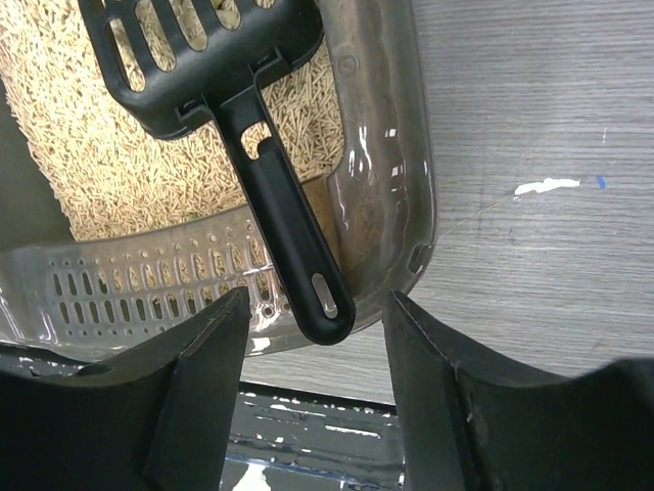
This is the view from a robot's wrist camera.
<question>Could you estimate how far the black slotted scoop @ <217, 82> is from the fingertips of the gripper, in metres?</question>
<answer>Roughly 0.090 metres.</answer>
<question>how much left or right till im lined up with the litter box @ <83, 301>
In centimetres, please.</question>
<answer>It comes to 12.4 centimetres to the left.</answer>
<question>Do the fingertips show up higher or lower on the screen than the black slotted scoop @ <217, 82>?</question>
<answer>In the image, the fingertips appear lower than the black slotted scoop @ <217, 82>.</answer>
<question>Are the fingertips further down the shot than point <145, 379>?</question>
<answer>No.</answer>
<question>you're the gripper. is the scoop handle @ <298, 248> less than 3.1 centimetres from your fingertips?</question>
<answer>yes</answer>
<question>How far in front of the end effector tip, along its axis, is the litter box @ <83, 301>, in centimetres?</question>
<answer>Around 3.2 centimetres to go.</answer>
